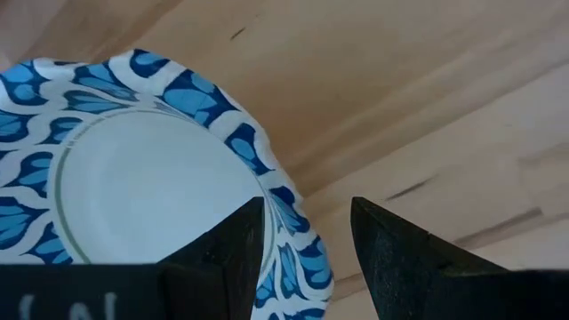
Only counting the approach direction, the blue-and-white plate @ column 137, row 158 is forward of the fingertip plane by 41mm.
The planar move that aligns the end effector with the blue-and-white plate @ column 137, row 158 is 86mm left and 8mm up.
